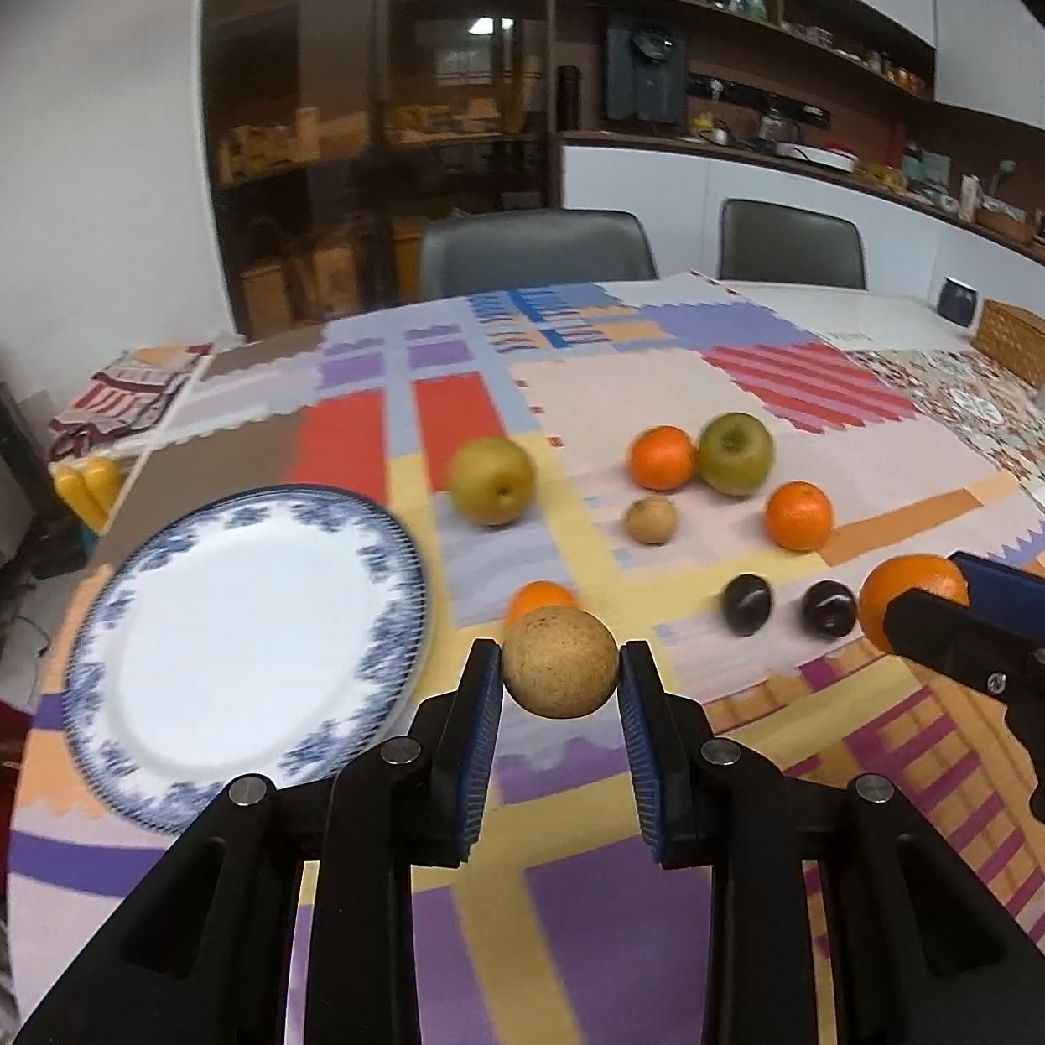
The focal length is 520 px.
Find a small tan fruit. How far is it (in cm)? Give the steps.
Position in the image: (652, 519)
Endpoints: (622, 521), (678, 521)
Apparent size = 678 - 622 = 56 px
True size ≈ 3.0 cm
Distance from the camera = focal length * true size / apparent size = 520 * 3.0 / 56 = 27.9 cm
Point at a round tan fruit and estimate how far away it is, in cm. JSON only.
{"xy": [559, 662], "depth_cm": 11.0}
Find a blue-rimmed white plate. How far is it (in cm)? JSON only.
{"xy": [231, 652], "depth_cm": 21.1}
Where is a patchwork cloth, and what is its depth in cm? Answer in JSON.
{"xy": [600, 919], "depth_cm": 13.7}
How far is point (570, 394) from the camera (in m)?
0.411
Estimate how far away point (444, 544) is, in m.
0.277
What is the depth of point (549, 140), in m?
1.008
